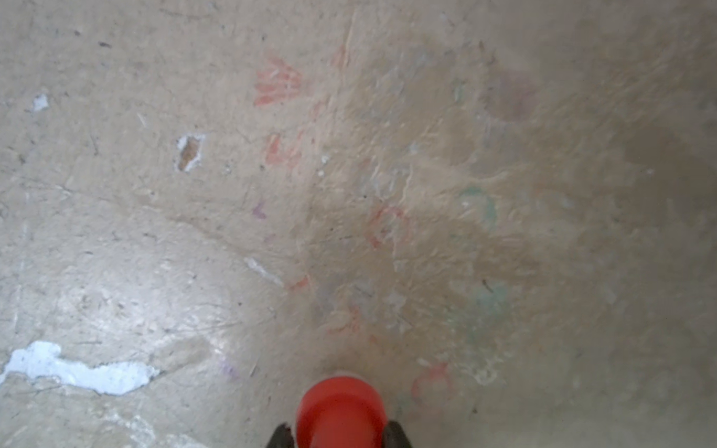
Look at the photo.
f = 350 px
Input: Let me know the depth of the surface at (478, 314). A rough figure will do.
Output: 108 millimeters
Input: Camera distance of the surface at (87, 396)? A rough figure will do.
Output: 96 millimeters
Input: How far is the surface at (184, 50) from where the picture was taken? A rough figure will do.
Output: 90 millimeters
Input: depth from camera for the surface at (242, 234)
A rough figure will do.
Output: 97 millimeters
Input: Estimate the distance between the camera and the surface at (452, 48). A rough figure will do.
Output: 98 millimeters
